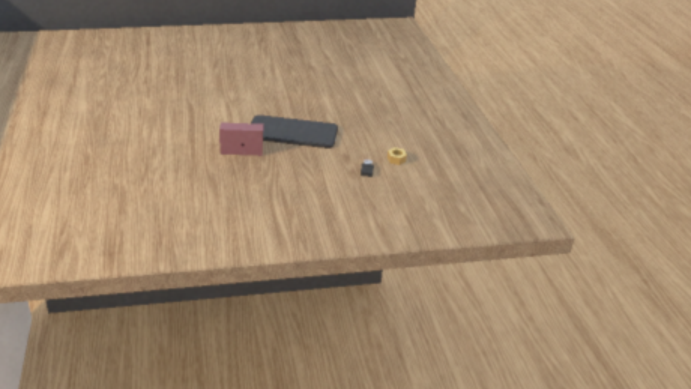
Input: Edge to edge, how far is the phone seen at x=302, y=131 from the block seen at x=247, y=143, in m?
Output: 0.02 m
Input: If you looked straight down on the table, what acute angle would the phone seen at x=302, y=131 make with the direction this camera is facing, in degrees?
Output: 86°
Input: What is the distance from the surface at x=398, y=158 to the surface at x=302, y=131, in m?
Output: 0.16 m
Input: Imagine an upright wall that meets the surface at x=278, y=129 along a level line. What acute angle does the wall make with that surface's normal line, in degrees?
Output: 0°
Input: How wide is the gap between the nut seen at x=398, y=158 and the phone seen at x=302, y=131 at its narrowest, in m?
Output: 0.09 m
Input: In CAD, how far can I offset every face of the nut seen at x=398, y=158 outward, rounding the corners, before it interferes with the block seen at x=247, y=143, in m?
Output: 0.19 m
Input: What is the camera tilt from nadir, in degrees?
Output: 53°
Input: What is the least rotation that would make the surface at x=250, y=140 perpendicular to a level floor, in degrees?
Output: 1°
